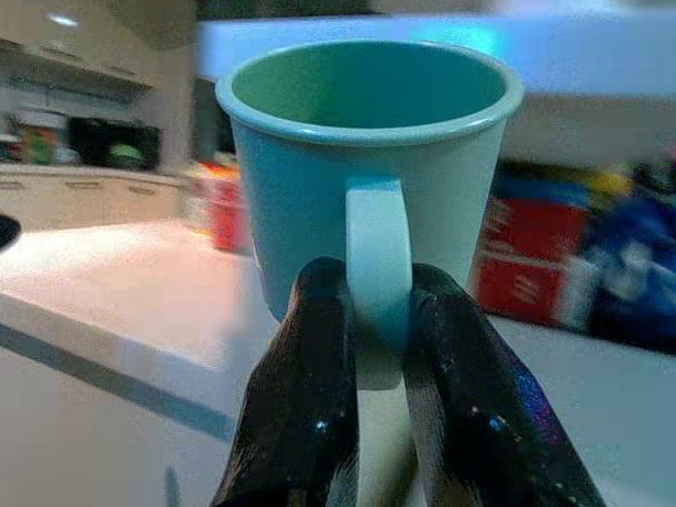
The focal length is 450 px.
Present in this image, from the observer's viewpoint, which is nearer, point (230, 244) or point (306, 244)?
point (306, 244)

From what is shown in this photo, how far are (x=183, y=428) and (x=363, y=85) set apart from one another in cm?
31.5

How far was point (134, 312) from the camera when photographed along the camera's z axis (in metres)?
0.39

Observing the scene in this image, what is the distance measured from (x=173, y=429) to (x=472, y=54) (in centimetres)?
35.6

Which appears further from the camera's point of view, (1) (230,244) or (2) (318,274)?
(1) (230,244)

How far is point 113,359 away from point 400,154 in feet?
1.16

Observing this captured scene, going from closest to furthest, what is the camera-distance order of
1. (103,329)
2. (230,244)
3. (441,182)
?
(441,182) → (103,329) → (230,244)

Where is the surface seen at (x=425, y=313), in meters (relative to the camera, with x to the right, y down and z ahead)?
(0.015, 0.010, 0.074)

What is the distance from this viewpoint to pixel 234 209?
2.343ft

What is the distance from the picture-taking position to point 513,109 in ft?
0.34

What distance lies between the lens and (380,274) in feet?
0.27

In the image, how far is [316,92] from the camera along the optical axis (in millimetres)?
156

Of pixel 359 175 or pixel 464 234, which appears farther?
pixel 464 234

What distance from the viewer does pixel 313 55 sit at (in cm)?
14.9

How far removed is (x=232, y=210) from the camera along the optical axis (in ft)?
2.35

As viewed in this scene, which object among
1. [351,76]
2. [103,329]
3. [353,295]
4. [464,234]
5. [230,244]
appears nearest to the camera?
[353,295]

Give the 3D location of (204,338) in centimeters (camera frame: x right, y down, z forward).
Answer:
(-10.3, 6.5, 34.6)

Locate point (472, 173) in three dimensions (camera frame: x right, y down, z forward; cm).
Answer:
(3.3, -2.0, 11.0)

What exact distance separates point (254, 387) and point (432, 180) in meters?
0.06

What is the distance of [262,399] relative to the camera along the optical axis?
6.2 cm

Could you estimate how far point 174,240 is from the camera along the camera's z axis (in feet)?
2.48

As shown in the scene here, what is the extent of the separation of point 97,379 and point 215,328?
0.13 m

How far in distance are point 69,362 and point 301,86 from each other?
0.39m
